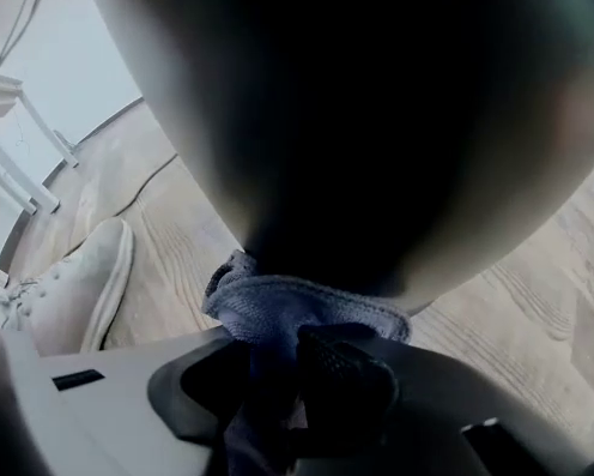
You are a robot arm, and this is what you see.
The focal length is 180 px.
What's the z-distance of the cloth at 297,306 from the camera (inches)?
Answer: around 3.6 inches
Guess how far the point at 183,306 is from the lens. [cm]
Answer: around 14.7 centimetres
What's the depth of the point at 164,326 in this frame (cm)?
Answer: around 13.6 centimetres
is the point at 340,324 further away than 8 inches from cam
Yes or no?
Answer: no
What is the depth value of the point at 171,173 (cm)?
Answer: around 27.5 centimetres
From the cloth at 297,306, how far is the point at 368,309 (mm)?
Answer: around 35 millimetres
